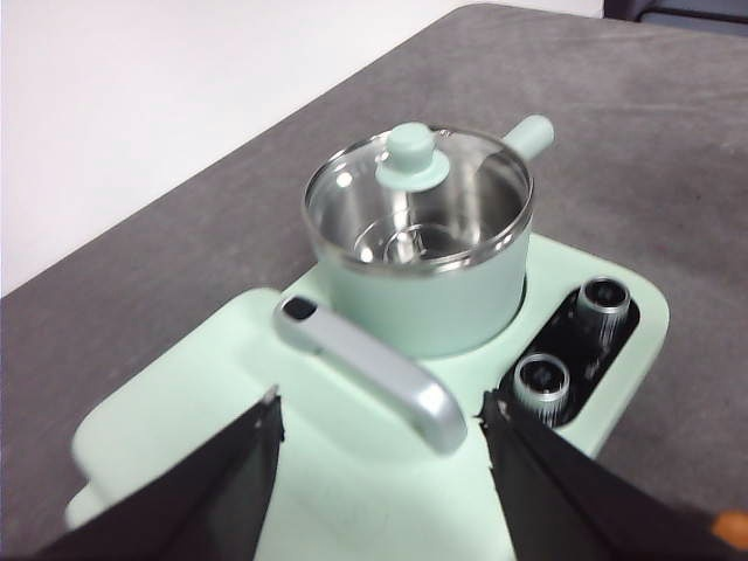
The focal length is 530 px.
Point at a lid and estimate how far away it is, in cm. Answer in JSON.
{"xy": [458, 195], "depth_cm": 37.7}
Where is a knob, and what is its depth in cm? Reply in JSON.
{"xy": [541, 374], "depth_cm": 33.1}
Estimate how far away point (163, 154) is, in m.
0.65
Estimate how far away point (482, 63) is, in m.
0.80
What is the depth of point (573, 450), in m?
0.09
